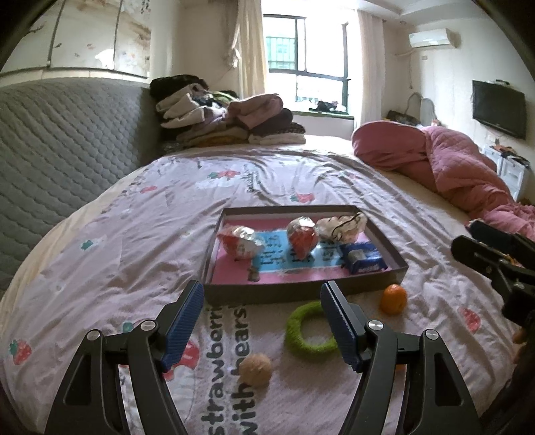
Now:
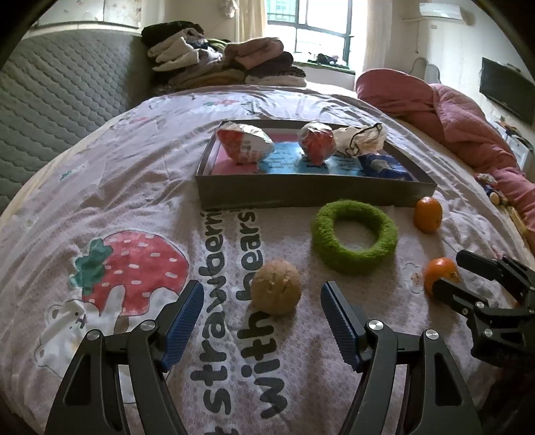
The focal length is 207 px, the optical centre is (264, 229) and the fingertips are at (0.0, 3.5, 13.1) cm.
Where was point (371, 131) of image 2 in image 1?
[350, 223]
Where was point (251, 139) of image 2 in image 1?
[245, 243]
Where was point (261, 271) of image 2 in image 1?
[245, 361]
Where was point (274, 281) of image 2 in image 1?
[252, 368]
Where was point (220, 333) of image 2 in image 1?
[220, 395]
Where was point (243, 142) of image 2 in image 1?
[239, 245]
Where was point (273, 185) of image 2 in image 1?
[260, 291]
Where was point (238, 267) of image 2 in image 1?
[233, 353]
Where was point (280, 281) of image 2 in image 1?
[256, 368]
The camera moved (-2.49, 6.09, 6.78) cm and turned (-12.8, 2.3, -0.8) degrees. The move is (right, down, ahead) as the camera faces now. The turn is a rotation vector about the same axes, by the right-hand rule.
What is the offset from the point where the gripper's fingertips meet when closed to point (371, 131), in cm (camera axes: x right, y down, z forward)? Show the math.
Match in image 1: (350, 223)
Lens distortion: too large to triangulate
Depth ≈ 23.4 cm
Right of the camera ≈ 14.8 cm
Down from the camera ≈ -13.6 cm
From the fingertips = (right, down, depth) − fingertips = (14.8, -13.6, 23.4) − (0.0, 3.5, 13.1) = (14.8, -17.1, 10.3) cm
Between the fingers? no
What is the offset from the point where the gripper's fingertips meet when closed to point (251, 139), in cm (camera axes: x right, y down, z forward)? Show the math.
Match in image 1: (245, 243)
Lens distortion: too large to triangulate
Depth ≈ 23.5 cm
Right of the camera ≈ -1.5 cm
Down from the camera ≈ -10.9 cm
From the fingertips = (right, down, depth) − fingertips = (-1.5, -10.9, 23.5) − (0.0, 3.5, 13.1) = (-1.5, -14.4, 10.4) cm
Between the fingers? no
